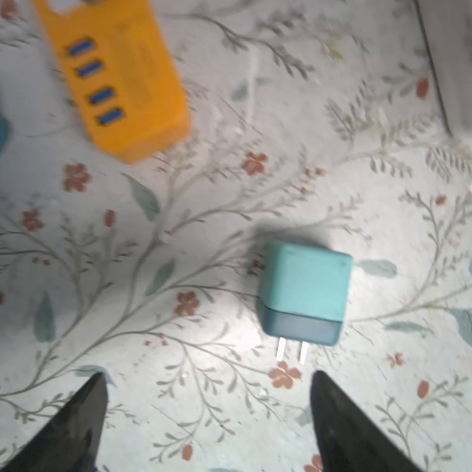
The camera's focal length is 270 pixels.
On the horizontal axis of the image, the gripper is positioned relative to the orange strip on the right.
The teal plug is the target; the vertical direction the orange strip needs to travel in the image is down.
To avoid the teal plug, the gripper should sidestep left.
